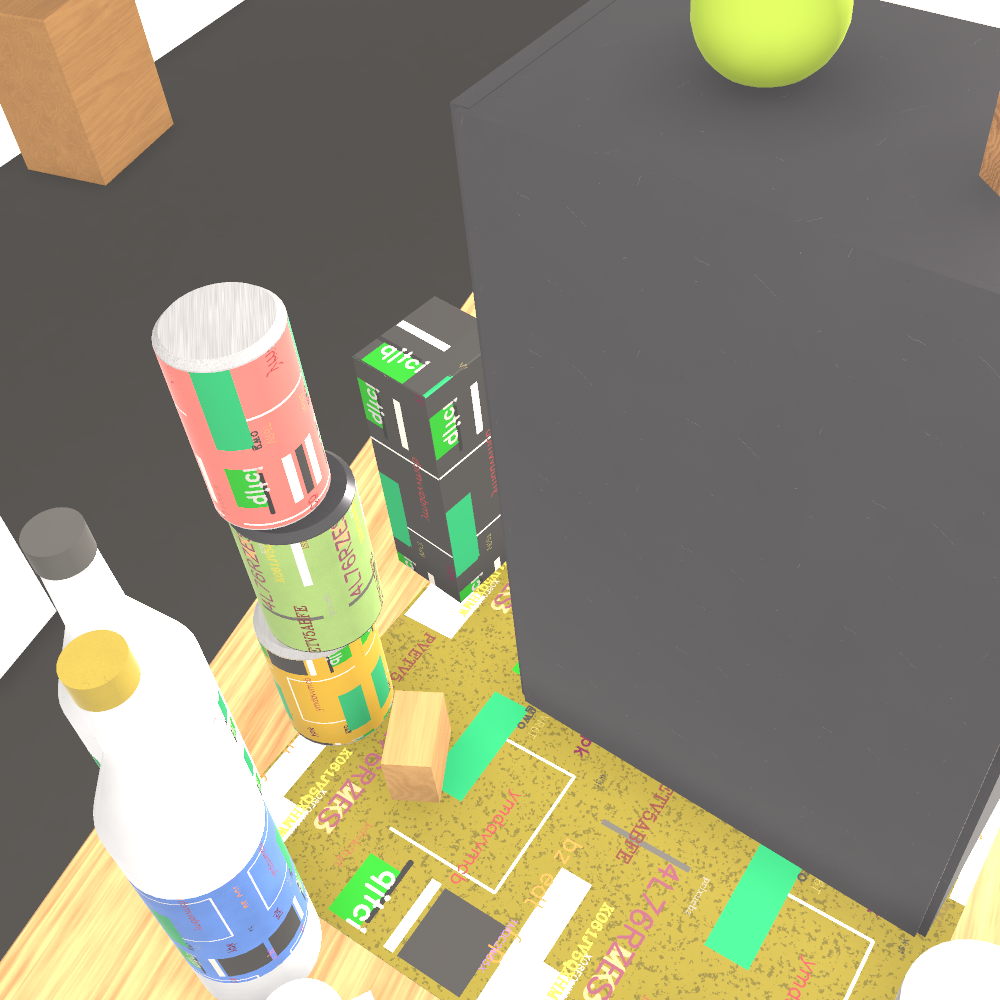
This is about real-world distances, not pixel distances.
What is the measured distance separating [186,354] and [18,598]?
5.113 feet

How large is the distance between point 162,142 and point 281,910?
279.3 cm

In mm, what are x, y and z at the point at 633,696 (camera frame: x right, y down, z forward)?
(80, 118, 718)

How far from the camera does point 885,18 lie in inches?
20.16

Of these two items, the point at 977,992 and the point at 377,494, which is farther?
the point at 377,494

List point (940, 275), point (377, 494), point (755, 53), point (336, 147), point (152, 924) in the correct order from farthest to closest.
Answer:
point (336, 147), point (377, 494), point (152, 924), point (755, 53), point (940, 275)

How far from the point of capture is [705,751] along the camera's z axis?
70.5 cm

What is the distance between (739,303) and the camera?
46.0cm

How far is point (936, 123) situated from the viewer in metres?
0.455

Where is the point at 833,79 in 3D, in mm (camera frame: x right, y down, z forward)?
(135, -170, 482)

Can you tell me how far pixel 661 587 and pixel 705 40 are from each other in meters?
0.274

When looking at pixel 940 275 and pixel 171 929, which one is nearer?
pixel 940 275

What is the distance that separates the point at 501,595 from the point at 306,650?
0.201 m

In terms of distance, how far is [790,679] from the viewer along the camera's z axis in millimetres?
602

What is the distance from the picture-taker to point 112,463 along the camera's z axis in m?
2.298

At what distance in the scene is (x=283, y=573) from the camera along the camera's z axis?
66.4cm

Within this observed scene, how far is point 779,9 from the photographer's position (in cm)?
44.0
